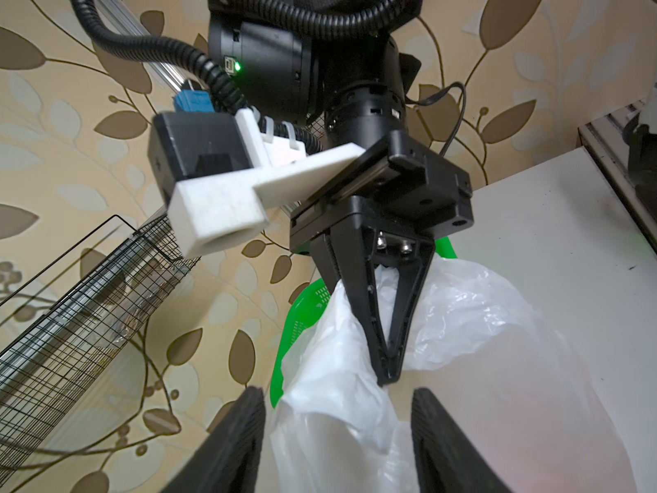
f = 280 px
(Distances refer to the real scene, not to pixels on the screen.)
- How far apart, point to point, are pixel (120,381) and pixel (616,330)? Roughly is fine.
- 74cm.
- How far away from the viewer does pixel (313,73) sit? Roughly is fine.
- 18cm.
- How far is pixel (356,327) from where the picture was taken? Roughly is fine.
- 13cm.
- Which is nearest the camera out of pixel (616,330) and pixel (248,69)?
- Pixel (248,69).
- Please give distance of pixel (482,40) from pixel (356,327). Roughly is fine.
- 61cm.
- What depth does the camera see pixel (156,378) at? Roughly is fine.
- 54cm.
